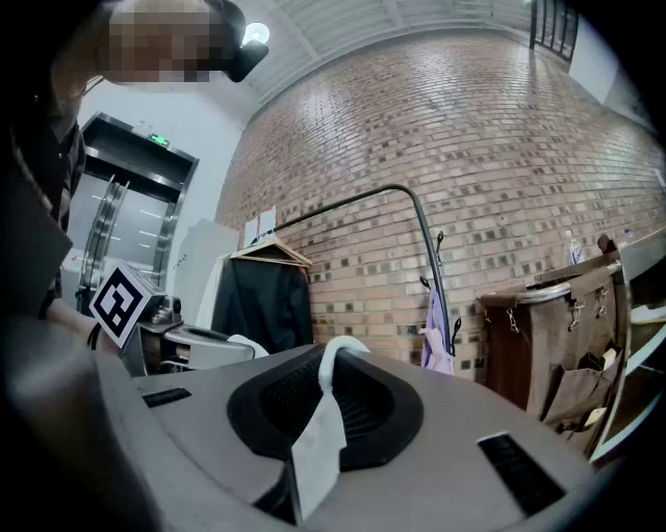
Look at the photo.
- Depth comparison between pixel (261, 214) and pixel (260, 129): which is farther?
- Pixel (260, 129).
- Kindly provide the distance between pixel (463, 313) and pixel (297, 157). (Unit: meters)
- About 1.65 metres.
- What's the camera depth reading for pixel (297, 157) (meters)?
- About 1.25 metres.
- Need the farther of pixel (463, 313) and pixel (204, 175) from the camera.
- Pixel (204, 175).
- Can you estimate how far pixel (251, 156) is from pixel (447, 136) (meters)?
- About 2.30 metres.
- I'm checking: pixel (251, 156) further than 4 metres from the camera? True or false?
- False.
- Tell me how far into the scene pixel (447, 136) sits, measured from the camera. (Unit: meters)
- About 0.66 metres.
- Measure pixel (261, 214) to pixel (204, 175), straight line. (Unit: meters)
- About 1.79 metres.
